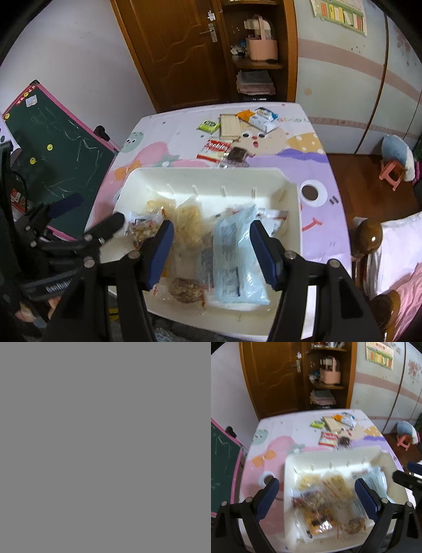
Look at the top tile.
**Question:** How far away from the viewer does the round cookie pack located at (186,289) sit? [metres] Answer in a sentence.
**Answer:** Along the camera's viewing axis, the round cookie pack located at (186,289) is 0.195 m out.

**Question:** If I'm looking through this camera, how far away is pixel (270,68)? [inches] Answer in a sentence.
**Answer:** The estimated depth of pixel (270,68) from the camera is 28.1 in.

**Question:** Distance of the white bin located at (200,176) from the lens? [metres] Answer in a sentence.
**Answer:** Measured from the camera, the white bin located at (200,176) is 0.295 m away.

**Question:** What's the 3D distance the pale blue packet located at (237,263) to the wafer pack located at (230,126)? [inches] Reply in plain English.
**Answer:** Straight-line distance, the pale blue packet located at (237,263) to the wafer pack located at (230,126): 13.9 in.

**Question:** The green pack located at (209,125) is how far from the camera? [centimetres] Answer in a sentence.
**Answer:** The distance between the lens and the green pack located at (209,125) is 45.8 cm.

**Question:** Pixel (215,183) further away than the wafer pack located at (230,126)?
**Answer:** No.

